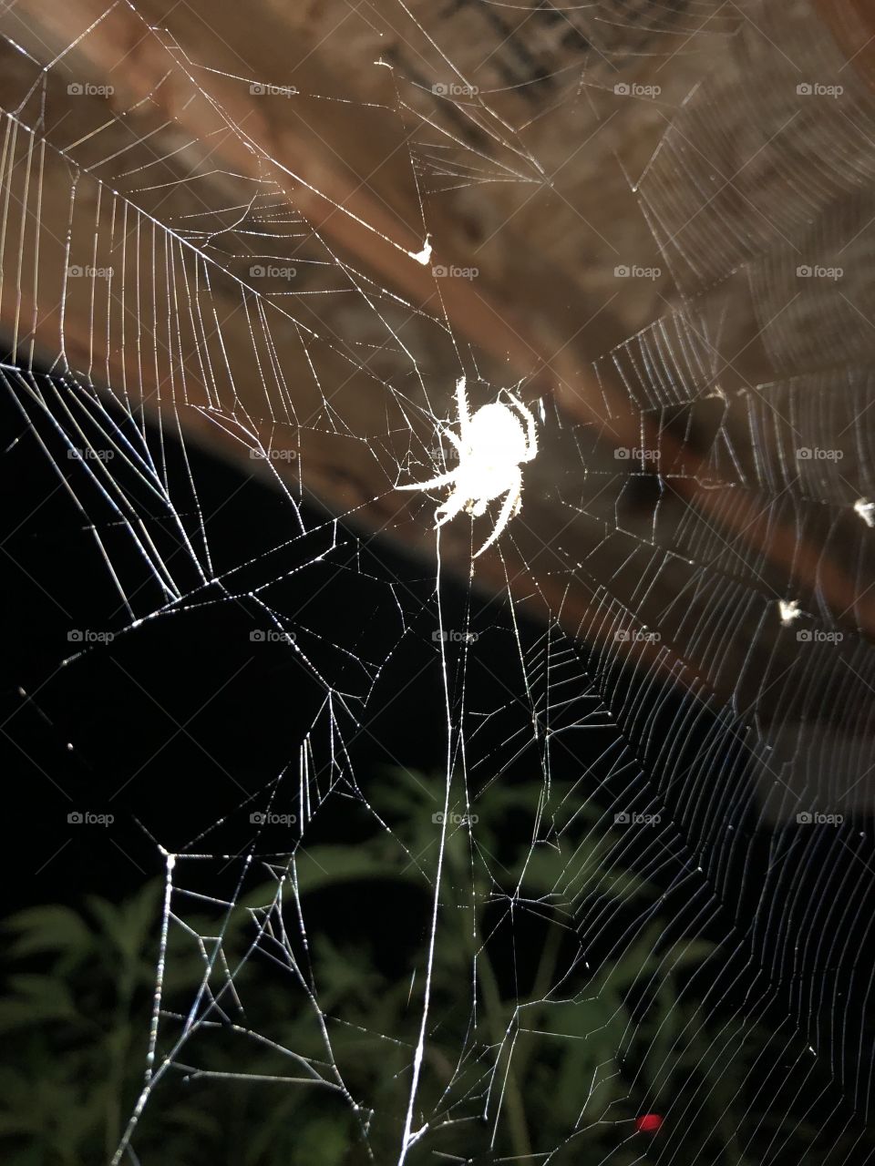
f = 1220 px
From the spider at (487, 461) to point (813, 694) it is 70 mm.
The estimated depth of the spider at (487, 461) from the camera is 201 mm.
In this image, the depth of point (609, 647) is roughly 205 mm.
The depth of point (530, 486) is 204 mm.
In this image, the depth of point (56, 478) is roughly 192 mm.
From point (530, 486) to point (56, 478) it is 77 mm.
Looking through the camera, point (813, 694) is about 211 mm away.
